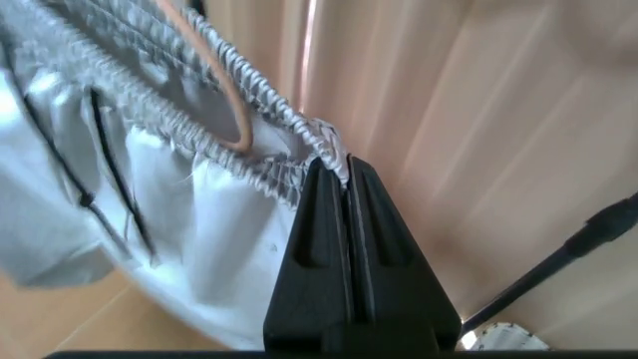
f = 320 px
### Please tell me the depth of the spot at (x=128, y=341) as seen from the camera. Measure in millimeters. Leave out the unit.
928

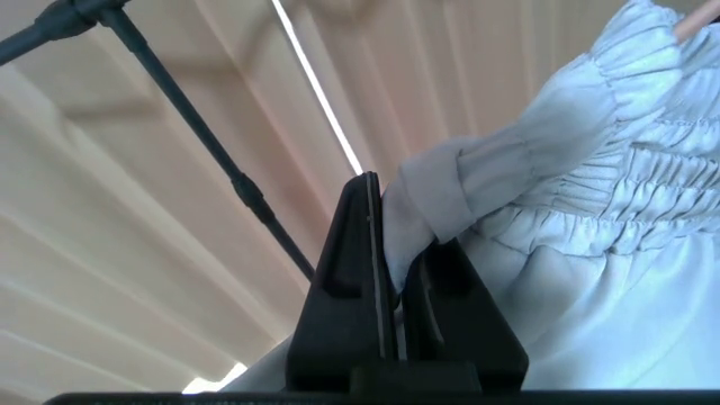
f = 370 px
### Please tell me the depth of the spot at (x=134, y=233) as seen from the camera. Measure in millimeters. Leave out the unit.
735

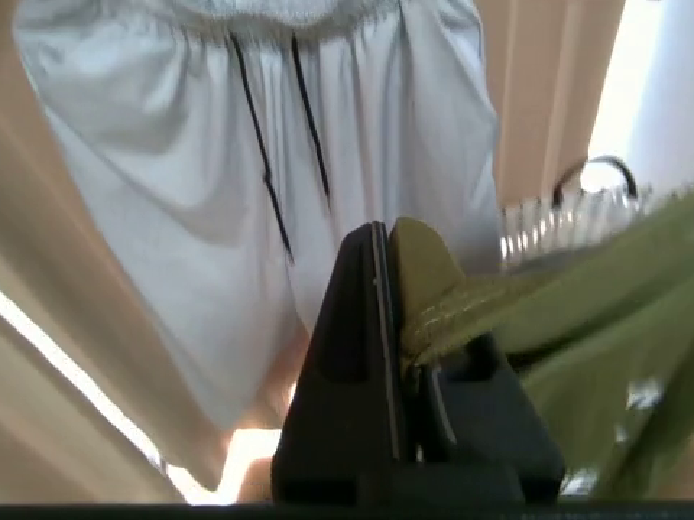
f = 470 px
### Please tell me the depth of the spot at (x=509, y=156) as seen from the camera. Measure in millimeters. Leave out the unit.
967

